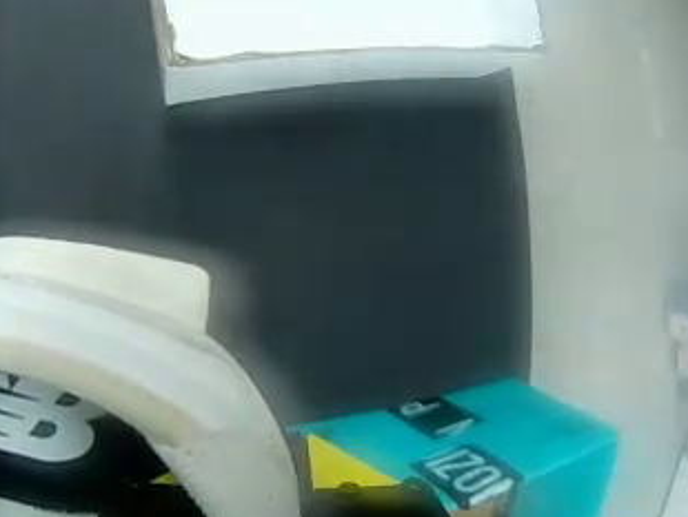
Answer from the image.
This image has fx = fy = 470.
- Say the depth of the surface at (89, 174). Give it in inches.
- 12.2 inches.
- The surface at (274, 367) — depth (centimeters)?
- 37.7 centimeters.
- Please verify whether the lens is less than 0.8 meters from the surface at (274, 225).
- Yes.
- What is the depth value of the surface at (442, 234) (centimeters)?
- 42.1 centimeters.
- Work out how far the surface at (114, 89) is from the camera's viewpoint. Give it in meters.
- 0.308 meters.
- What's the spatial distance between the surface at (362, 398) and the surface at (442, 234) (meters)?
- 0.164 meters.
